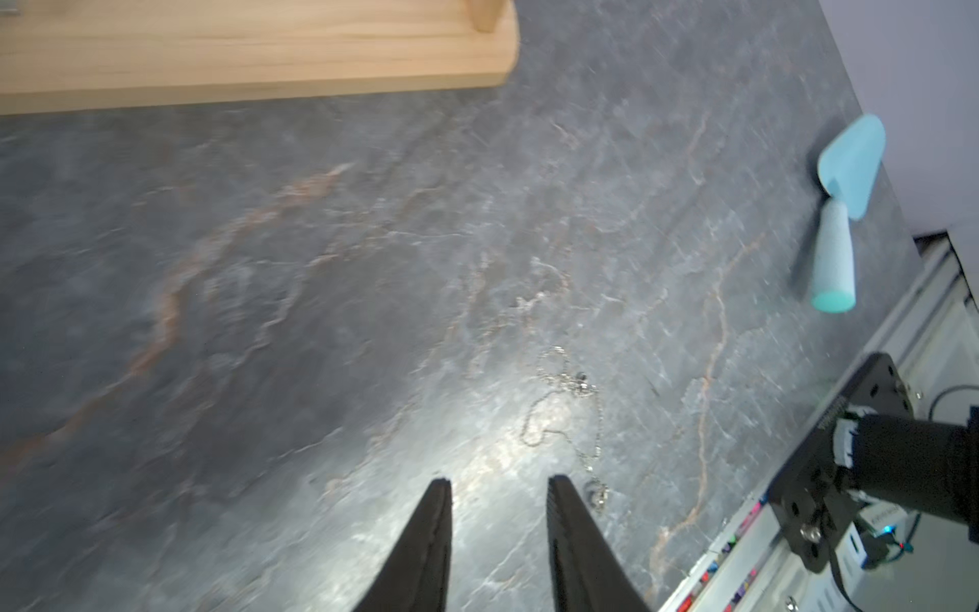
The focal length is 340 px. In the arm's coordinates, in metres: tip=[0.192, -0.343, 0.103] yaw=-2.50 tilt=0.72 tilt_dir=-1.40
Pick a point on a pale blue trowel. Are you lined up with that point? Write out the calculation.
Pale blue trowel: at (848, 167)
Spot straight below the gripper: (430, 434)
Gap right in the image ≈ 0.375 m
Gap up in the image ≈ 0.200 m
Image right, in the arm's axes = (cos(yaw), sin(yaw)) = (cos(-2.50), sin(-2.50)) = (-0.801, -0.598)
Image up, in the arm's axes = (-sin(yaw), cos(yaw)) = (0.598, -0.801)
Move = gap right · image right + gap up · image up = 0.375 · (-0.801, -0.598) + 0.200 · (0.598, -0.801) = (-0.181, -0.384) m
New position = tip + move = (0.192, -0.343) + (-0.181, -0.384) = (0.011, -0.727) m
Length of the move = √((-0.181)² + (-0.384)²) = 0.425 m
Lined up (within 0.02 m)? 0.425 ≥ 0.02, so no
